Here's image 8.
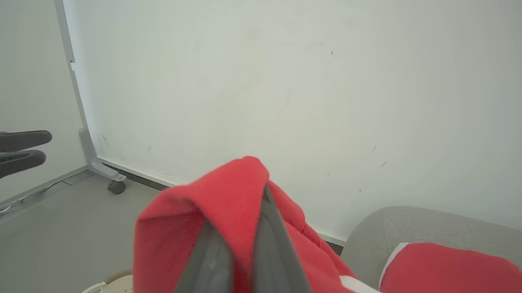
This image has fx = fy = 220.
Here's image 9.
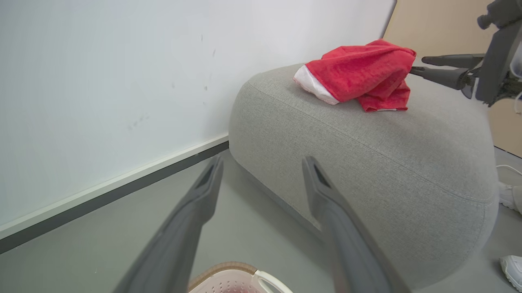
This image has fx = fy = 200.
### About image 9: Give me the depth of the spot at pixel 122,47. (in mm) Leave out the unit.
374

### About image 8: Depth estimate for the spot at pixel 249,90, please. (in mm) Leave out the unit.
638

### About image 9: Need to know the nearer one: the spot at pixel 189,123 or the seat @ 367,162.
seat @ 367,162

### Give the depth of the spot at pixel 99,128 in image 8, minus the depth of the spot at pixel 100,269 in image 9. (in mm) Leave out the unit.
551

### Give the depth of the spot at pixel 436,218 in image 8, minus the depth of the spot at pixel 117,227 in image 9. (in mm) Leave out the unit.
-64

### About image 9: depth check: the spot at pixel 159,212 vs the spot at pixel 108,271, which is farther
spot at pixel 159,212

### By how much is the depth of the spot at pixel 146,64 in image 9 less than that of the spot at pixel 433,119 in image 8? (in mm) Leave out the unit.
81

